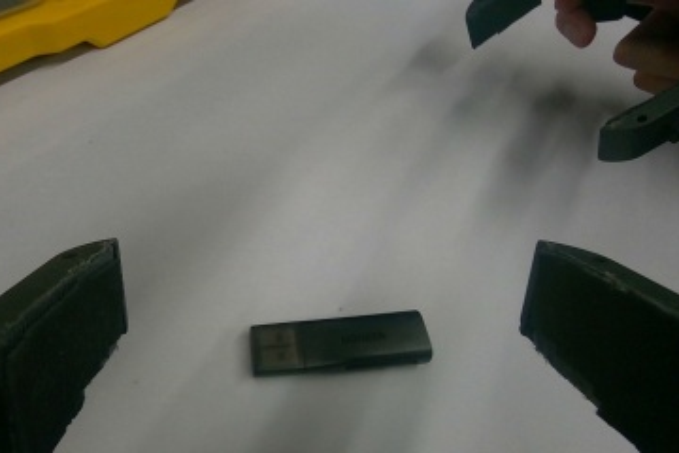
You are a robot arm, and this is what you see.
1. Estimate the physical length of the black USB stick from the picture. No need to be exact. Use a full sentence.
The object referred to as the black USB stick is roughly 61 millimeters long.
2. please estimate depth for the black USB stick
No need to be exact. Use a full sentence.
By my estimate, the black USB stick is 139 millimeters from the camera.
3. Would the black USB stick go between two walls 36 millimeters apart?
Yes.
